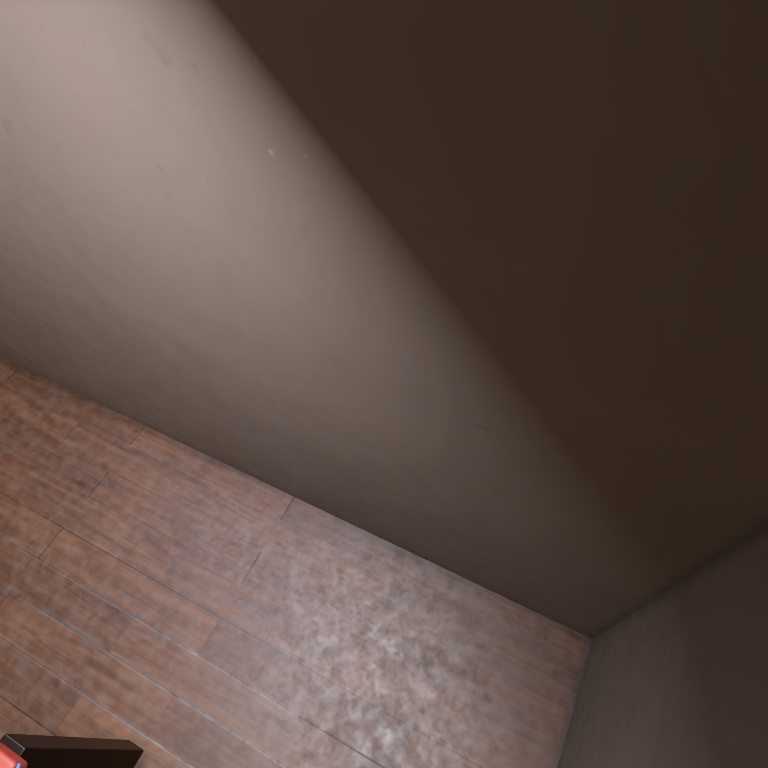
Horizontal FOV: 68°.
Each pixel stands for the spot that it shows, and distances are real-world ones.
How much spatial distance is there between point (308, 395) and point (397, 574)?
100.8cm

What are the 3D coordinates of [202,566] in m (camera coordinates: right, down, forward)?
(-0.713, 0.717, 2.221)

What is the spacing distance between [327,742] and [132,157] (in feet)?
6.021

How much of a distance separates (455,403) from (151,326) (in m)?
0.944

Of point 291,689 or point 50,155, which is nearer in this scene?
point 50,155

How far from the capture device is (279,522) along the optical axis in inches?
90.71

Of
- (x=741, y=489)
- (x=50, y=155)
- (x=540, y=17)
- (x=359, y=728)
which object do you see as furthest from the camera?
(x=359, y=728)

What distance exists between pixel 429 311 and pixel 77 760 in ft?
5.145

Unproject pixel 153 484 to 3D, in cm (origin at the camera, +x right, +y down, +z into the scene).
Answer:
(-98.8, 43.1, 242.4)

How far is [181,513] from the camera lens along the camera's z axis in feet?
7.695

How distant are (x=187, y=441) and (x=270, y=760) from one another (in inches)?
49.26

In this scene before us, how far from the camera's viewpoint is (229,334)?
1.417 meters

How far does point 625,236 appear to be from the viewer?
0.687 metres

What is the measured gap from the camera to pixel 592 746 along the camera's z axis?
60.18 inches

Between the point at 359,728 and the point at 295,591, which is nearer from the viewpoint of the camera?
the point at 359,728

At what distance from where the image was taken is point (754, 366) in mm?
751

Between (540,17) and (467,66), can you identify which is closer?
(540,17)

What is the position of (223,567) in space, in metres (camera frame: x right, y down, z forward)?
(-0.629, 0.719, 2.214)

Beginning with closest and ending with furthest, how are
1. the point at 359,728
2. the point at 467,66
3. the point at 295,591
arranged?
1. the point at 467,66
2. the point at 359,728
3. the point at 295,591

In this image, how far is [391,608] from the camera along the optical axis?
82.72 inches

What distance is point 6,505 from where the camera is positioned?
2.403m

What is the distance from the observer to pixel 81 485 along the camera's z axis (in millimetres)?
2437

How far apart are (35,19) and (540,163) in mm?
798
